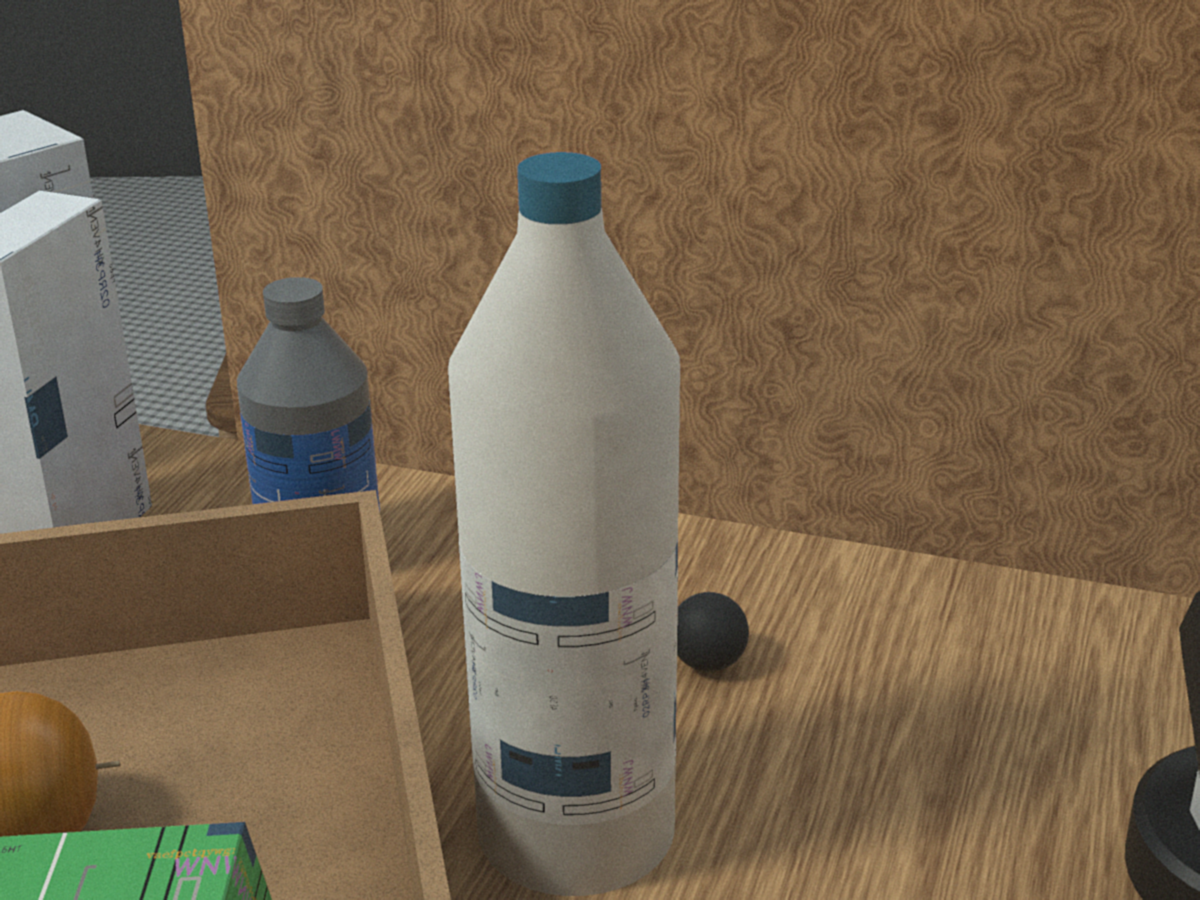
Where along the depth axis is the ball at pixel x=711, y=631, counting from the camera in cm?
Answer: The ball at pixel x=711, y=631 sits about 85.7 centimetres away.
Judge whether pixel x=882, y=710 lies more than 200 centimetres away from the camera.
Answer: no
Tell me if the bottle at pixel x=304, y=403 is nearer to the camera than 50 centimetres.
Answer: no
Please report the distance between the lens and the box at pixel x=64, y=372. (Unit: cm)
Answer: Roughly 92.2 centimetres.
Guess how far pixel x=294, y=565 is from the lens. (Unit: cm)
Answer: Estimated at 89.3 centimetres.
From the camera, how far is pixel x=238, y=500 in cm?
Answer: The depth is 102.8 centimetres.
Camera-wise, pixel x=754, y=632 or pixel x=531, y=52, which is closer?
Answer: That would be pixel x=754, y=632.
